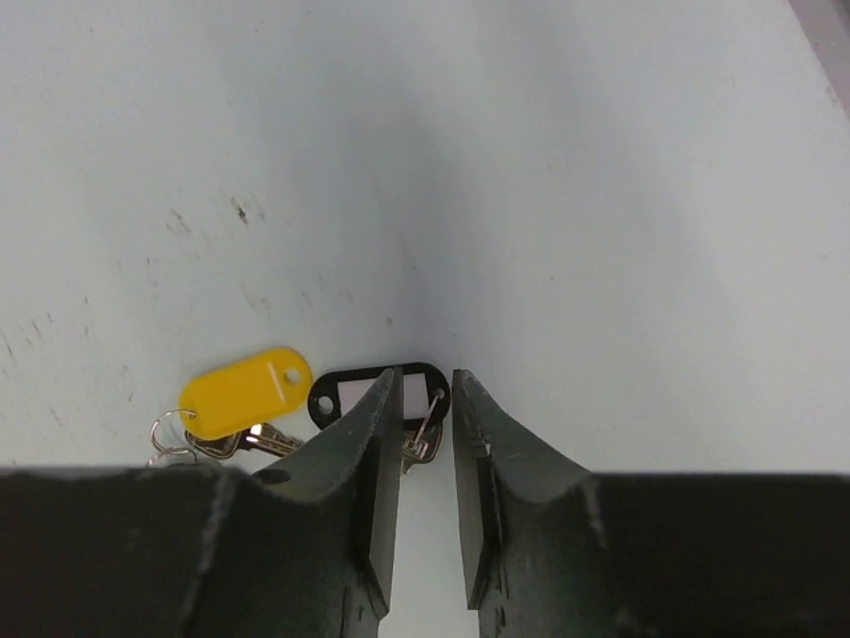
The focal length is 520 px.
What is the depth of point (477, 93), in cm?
17.8
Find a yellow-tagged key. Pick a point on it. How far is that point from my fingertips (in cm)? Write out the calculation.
Where the fingertips would meet: at (426, 381), depth ≈ 14.9 cm
Yellow-tagged key: at (260, 388), depth ≈ 18.9 cm
Ahead = object depth - fingertip depth = 18.9 - 14.9 = 4.0 cm
Right of the fingertips ≈ -6.1 cm
Down from the fingertips ≈ 0.7 cm
Distance = √(ahead² + right² + down²) = √(4.0² + (-6.1)² + 0.7²) = 7.3 cm
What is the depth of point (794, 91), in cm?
16.7
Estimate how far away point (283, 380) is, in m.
0.189
